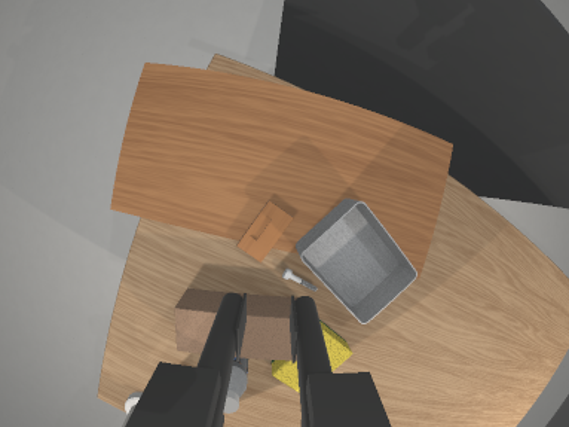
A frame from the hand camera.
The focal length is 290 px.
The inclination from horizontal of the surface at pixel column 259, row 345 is 0 deg.
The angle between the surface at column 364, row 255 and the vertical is 90 deg.
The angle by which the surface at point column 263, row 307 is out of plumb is 0 deg.
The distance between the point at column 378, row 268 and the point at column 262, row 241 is 18 centimetres.
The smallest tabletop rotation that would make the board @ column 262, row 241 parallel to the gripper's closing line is 56 deg.
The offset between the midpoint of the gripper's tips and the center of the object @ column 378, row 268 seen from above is 13 centimetres.
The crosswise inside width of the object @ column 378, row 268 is 10 centimetres.
